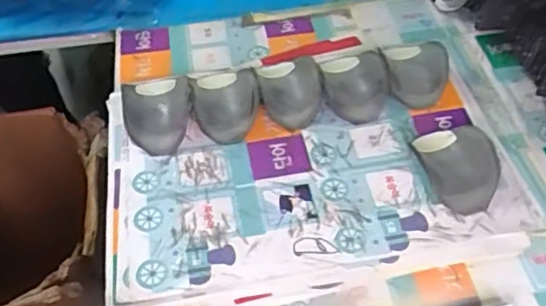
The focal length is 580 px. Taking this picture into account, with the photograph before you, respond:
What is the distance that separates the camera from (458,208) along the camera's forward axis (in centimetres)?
82.1

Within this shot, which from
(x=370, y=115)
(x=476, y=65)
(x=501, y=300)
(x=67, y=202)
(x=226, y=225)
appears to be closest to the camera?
(x=501, y=300)

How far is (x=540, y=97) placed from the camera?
963 millimetres

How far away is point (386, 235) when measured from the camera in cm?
78.9

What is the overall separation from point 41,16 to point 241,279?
2.404 ft

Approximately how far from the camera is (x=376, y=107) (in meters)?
0.941

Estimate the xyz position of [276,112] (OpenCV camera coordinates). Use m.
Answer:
(0.006, -0.066, 0.949)

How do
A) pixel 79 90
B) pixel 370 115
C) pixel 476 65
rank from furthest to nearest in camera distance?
pixel 79 90 > pixel 476 65 > pixel 370 115

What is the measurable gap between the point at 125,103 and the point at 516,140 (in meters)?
0.620

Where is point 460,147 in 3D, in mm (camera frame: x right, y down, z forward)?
(285, -8, 881)

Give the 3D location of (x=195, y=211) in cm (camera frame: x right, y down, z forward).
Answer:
(-10.8, 8.3, 81.2)

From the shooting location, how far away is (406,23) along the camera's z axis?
113.6 cm

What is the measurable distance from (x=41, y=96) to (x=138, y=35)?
0.612m

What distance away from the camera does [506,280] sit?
0.750 meters

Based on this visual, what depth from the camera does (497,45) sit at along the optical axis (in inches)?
43.44

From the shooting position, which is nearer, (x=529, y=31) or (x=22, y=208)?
(x=529, y=31)

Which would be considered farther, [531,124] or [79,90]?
[79,90]

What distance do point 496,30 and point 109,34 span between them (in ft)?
2.429

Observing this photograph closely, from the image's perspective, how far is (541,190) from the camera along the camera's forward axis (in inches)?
33.55

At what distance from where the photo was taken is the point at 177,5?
1.165 metres

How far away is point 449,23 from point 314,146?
447 millimetres

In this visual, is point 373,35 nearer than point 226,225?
No

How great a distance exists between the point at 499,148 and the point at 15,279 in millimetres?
1277
